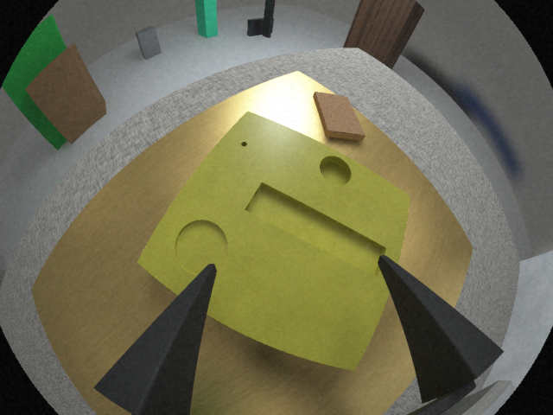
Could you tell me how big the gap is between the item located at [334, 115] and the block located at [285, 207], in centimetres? 4.0 centimetres
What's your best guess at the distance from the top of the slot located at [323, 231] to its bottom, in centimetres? 0.7 centimetres
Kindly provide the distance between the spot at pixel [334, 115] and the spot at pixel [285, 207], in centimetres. 15.4 centimetres
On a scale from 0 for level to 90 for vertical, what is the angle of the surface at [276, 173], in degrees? 0 degrees
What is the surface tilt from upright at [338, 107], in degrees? 90 degrees
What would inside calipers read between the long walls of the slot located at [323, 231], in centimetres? 2.8 centimetres
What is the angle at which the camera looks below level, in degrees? 69 degrees
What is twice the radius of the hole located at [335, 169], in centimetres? 3.2 centimetres
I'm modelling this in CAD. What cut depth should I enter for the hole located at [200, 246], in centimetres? 0.3 centimetres
